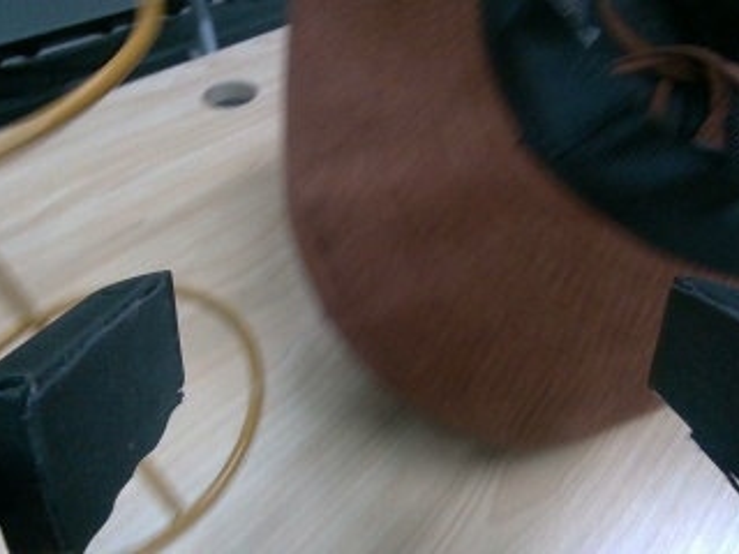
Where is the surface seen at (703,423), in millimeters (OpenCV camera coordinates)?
(55, 24, 83)

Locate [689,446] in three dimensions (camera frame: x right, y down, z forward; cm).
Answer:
(15.2, 8.1, 23.7)

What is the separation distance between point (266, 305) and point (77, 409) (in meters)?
0.233

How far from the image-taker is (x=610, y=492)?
0.224 meters

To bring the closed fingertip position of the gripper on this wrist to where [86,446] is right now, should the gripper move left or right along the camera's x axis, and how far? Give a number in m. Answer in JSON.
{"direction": "left", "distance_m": 0.048}

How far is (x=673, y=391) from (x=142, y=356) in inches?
3.62

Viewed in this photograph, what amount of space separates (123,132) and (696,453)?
1.483 ft

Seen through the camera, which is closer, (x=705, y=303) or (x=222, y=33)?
(x=705, y=303)

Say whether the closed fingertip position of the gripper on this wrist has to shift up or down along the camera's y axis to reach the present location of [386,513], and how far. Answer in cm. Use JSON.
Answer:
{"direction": "down", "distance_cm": 9.7}

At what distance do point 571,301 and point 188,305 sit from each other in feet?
0.698

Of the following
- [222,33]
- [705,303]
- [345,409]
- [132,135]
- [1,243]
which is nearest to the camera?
[705,303]

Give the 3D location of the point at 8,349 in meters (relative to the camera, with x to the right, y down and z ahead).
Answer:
(-0.199, 0.040, 0.272)

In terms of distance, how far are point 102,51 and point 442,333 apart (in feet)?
6.942

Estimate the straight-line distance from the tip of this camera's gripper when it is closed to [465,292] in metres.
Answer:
0.084

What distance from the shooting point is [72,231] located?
338 millimetres

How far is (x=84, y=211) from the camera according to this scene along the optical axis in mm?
352

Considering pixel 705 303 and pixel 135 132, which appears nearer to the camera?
pixel 705 303

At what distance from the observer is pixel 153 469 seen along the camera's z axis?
0.755 feet

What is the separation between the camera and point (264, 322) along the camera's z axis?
0.288 meters

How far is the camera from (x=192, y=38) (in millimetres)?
1781

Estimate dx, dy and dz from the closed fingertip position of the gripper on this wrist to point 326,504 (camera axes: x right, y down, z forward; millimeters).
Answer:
(-29, 95, 109)

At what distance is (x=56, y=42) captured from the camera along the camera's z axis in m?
1.828

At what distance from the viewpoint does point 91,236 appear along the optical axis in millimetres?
335

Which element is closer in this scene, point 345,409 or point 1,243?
point 345,409

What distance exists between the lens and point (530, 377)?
199 millimetres

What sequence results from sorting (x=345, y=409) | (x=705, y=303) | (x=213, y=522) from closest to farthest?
1. (x=705, y=303)
2. (x=213, y=522)
3. (x=345, y=409)

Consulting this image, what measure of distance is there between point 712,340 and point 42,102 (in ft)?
6.506
